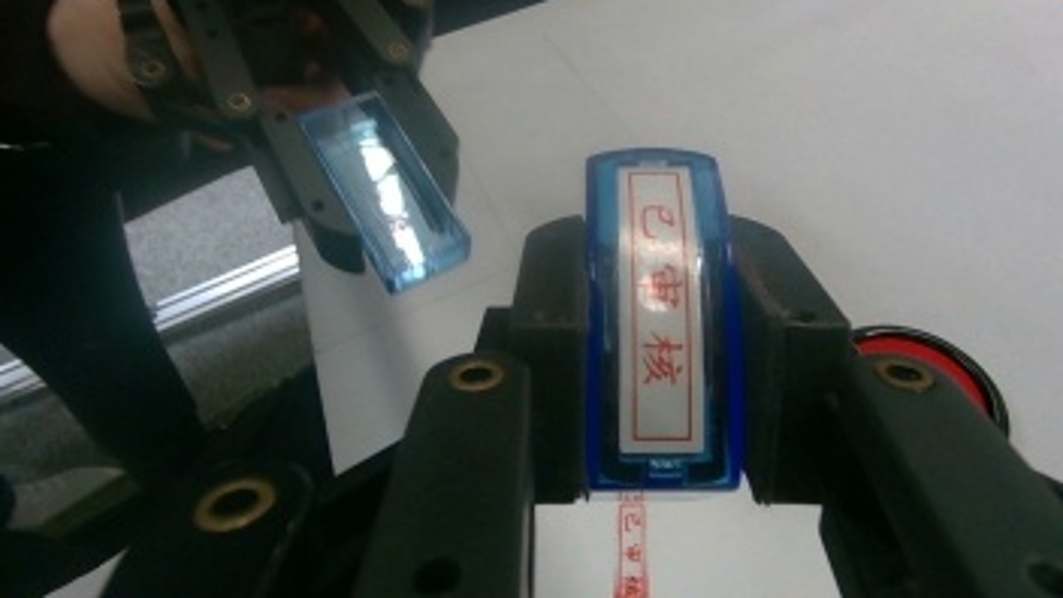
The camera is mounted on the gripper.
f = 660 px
What's the range from the camera to the blue rectangular plastic stamp located at (415, 243) in millimetres? Digits only. -> 162
From this photo, how wide is the blue rectangular plastic stamp located at (415, 243) in millimetres? Digits only. -> 22
